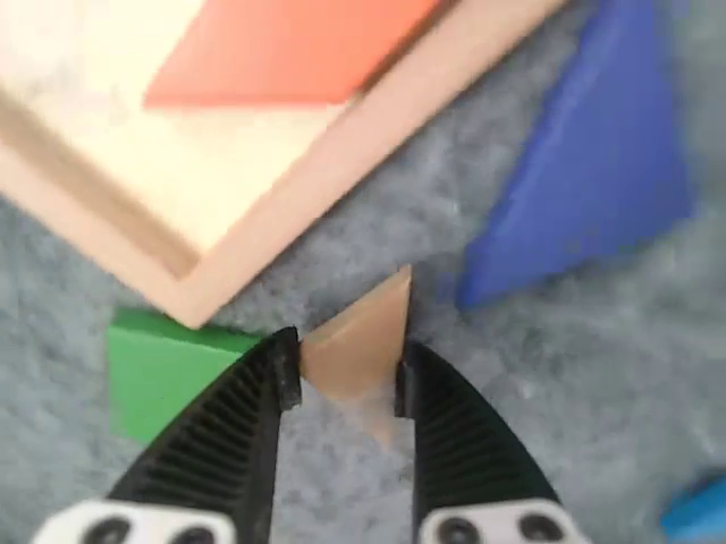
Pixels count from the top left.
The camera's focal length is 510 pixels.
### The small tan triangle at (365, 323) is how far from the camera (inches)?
roughly 4.4 inches

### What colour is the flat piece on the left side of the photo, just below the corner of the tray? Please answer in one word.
Green

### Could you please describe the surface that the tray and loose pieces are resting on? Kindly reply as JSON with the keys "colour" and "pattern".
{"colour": "grey", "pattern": "mottled"}

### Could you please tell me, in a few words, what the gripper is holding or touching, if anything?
A small tan triangular piece

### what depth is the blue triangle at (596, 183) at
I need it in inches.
roughly 3.9 inches

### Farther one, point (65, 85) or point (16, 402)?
point (16, 402)

